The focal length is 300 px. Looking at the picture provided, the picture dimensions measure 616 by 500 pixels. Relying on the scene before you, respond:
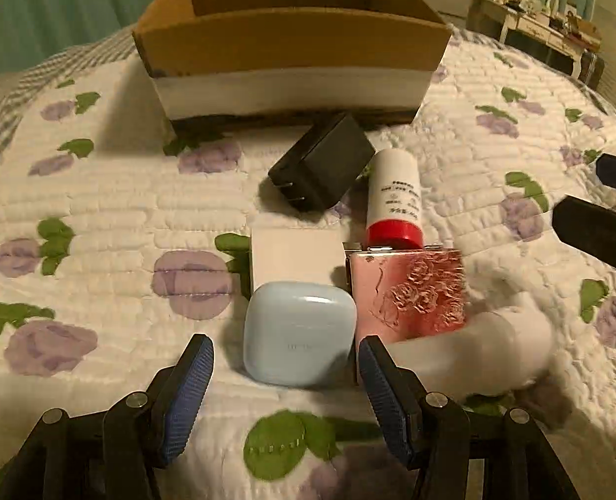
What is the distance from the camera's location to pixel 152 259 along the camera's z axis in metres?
0.16

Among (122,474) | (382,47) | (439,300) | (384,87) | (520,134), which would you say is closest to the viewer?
(122,474)

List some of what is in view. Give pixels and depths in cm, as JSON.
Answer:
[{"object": "white red-capped tube", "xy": [393, 199], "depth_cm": 17.4}]

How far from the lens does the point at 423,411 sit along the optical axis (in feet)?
0.23

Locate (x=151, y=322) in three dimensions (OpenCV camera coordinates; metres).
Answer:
(-0.080, 0.037, 0.139)

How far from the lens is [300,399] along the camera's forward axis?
11.9 cm

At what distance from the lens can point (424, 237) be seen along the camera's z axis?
191 millimetres

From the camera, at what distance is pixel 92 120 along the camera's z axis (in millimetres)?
221

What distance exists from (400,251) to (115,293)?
0.511 ft

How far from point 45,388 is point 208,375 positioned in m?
0.07

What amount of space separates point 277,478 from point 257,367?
51 millimetres

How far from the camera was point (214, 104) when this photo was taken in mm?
204

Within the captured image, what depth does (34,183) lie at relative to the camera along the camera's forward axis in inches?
6.31

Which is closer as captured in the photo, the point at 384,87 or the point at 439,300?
the point at 439,300

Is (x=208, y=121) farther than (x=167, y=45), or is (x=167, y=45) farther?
(x=208, y=121)

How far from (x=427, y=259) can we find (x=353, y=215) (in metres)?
0.07

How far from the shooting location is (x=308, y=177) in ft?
0.58

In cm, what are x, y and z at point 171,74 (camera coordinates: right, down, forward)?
(-9.1, -12.3, 16.8)
